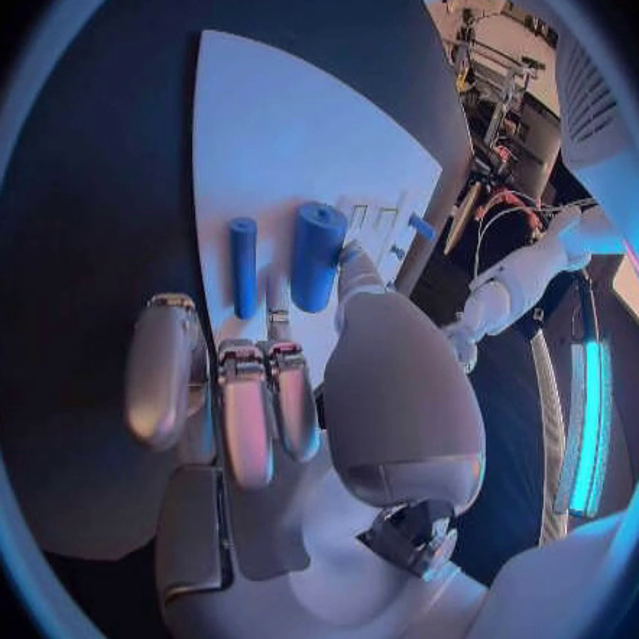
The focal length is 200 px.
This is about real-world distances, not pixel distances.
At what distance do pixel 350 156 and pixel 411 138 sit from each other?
10.4cm

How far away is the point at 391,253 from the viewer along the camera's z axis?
28.1 centimetres

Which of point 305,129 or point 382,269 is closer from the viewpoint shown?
point 305,129

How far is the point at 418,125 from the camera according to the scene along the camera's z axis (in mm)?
157

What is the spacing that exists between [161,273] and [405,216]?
28.4 centimetres

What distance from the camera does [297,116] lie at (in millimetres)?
81

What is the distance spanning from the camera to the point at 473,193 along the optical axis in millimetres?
1170

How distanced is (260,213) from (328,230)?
4.0cm

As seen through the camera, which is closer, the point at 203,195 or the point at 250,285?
the point at 203,195

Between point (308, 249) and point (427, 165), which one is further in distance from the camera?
point (427, 165)

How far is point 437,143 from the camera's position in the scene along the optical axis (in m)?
0.212

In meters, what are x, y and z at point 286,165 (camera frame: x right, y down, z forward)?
(-0.018, -0.069, 0.095)

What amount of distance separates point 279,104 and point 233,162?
0.107 feet

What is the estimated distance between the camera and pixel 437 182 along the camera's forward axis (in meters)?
0.298

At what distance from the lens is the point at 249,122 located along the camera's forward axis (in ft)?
0.224

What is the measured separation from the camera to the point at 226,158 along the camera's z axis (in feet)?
0.234

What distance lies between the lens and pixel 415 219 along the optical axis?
9.79 inches

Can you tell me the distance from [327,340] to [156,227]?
23.5 cm

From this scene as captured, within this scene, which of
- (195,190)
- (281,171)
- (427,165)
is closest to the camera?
(195,190)

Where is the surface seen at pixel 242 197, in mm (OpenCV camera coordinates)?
(-40, -50, 88)

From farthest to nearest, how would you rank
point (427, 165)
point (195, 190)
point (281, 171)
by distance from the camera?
point (427, 165) > point (281, 171) > point (195, 190)

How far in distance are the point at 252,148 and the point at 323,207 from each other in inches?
2.09

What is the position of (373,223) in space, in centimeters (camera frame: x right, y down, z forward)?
(5.2, -7.4, 17.3)
